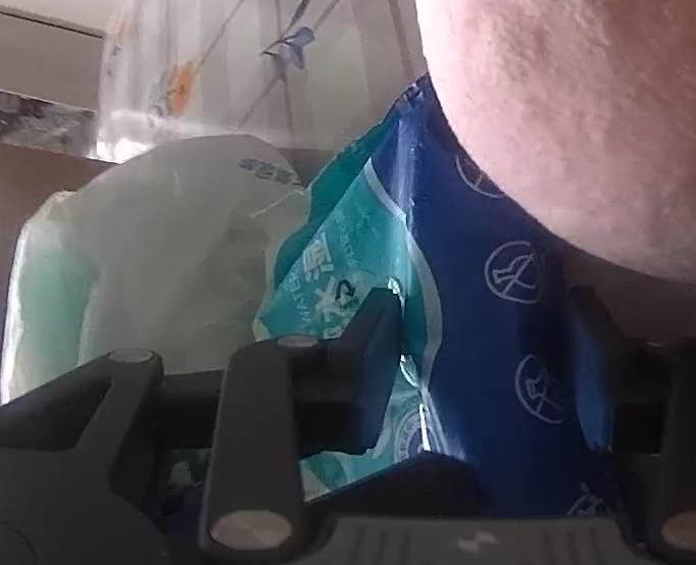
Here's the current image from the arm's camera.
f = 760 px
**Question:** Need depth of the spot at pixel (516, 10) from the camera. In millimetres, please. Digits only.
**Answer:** 94

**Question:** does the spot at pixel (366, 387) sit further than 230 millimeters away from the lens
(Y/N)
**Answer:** N.

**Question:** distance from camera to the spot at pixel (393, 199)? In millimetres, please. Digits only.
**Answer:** 141

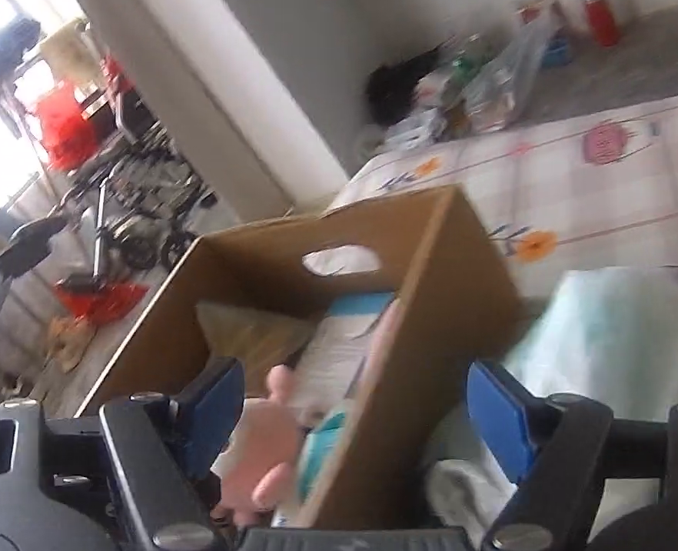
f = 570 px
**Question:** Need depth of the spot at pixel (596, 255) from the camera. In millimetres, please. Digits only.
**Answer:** 426

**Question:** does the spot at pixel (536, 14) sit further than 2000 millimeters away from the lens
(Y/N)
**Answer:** N.

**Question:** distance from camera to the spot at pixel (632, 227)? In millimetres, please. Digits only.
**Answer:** 422

